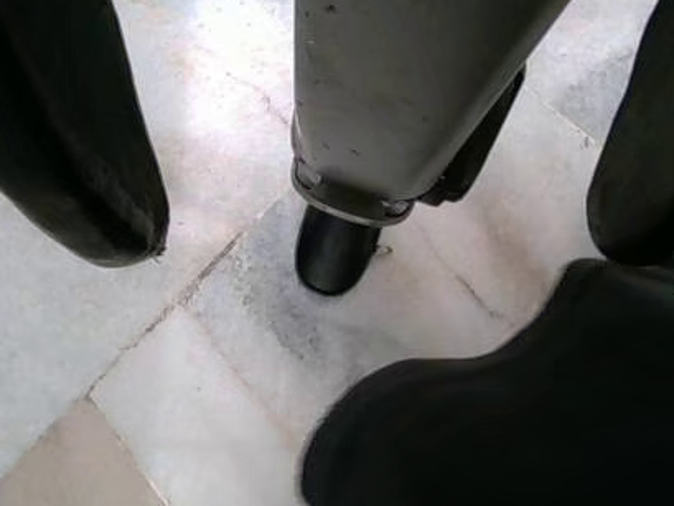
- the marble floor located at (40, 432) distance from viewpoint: 565mm
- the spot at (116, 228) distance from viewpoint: 88mm
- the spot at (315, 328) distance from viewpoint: 588mm
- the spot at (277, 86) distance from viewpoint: 630mm
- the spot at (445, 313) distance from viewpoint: 595mm
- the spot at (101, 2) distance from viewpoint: 73mm
